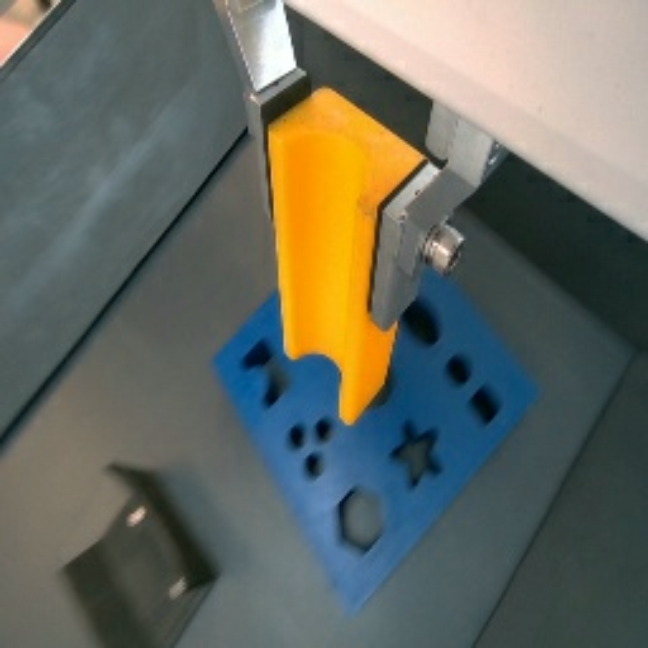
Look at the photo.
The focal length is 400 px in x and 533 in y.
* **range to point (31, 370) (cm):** 47.8
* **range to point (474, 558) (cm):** 37.6
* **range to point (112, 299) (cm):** 51.2
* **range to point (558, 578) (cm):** 33.7
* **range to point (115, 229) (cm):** 49.4
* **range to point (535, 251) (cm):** 42.6
